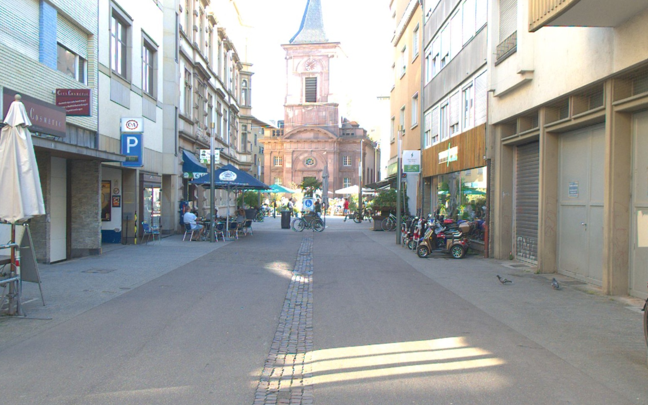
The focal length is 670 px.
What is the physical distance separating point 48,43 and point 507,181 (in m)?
12.5

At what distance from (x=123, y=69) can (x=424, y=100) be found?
14.4m

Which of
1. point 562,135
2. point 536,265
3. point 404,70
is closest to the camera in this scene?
point 562,135

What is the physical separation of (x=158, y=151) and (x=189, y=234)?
5497 millimetres

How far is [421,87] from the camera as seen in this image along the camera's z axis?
32.8 meters

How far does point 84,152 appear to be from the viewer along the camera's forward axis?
15.4 meters

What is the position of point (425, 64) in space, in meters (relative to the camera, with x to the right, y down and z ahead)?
(4.68, -6.12, 31.35)

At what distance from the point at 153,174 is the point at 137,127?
14.6 ft

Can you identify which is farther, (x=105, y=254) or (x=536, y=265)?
(x=105, y=254)

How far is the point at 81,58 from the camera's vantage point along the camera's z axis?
1886cm

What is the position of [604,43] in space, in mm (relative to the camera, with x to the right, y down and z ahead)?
(4992, -2692, 12079)

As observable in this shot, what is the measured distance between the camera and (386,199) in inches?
1458

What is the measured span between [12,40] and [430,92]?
1950cm

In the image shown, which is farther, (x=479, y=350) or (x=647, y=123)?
(x=647, y=123)

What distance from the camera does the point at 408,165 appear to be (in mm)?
31375

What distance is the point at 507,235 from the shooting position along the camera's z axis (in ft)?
62.5

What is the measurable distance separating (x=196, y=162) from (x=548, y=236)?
800 inches

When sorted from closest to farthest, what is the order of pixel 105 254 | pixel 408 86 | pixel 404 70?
pixel 105 254 → pixel 408 86 → pixel 404 70

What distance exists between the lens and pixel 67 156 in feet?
57.9

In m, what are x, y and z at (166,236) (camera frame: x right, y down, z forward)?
(-6.67, 1.39, 28.35)

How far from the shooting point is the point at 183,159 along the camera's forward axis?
31.5 metres

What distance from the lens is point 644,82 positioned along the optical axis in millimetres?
11304

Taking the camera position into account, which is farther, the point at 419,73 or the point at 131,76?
the point at 419,73
